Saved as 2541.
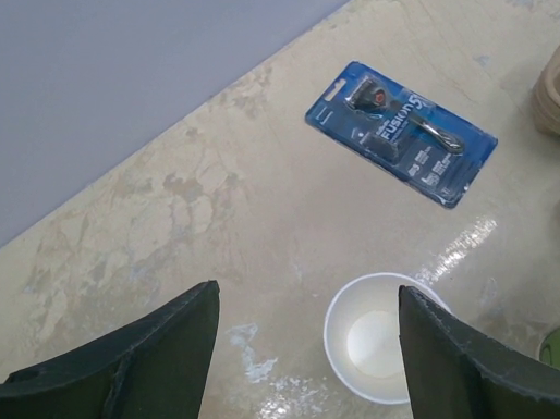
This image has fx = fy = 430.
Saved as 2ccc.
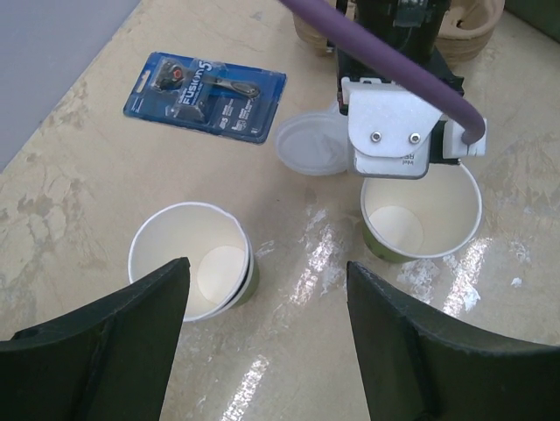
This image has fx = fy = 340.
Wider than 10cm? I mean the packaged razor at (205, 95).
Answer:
no
